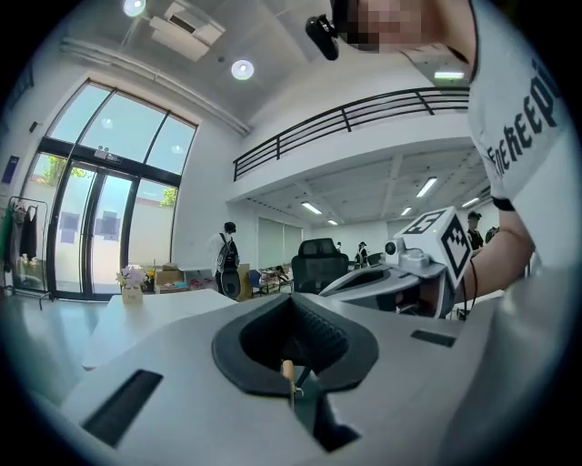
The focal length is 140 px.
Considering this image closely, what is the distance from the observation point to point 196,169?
2.696 meters

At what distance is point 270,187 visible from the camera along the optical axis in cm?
274.2

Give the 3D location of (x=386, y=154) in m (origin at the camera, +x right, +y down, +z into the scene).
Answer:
(1.431, -1.110, 1.596)

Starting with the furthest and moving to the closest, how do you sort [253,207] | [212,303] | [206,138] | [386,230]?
[386,230] → [253,207] → [206,138] → [212,303]

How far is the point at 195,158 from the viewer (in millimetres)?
2665

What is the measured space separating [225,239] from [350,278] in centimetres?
223.5

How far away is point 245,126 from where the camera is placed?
344.7cm

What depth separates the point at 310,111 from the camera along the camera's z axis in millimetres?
2443

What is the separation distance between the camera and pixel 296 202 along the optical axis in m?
4.285

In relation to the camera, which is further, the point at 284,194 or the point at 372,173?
the point at 284,194

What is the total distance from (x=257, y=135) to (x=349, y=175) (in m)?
2.703

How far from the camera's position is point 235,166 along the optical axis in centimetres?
355.0

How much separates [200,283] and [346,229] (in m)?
5.542

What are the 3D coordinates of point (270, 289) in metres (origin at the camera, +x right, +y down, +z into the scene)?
(-0.564, 1.827, 3.941)

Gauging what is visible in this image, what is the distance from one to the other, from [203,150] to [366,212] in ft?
19.154

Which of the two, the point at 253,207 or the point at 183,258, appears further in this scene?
the point at 253,207

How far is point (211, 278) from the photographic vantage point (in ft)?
8.014
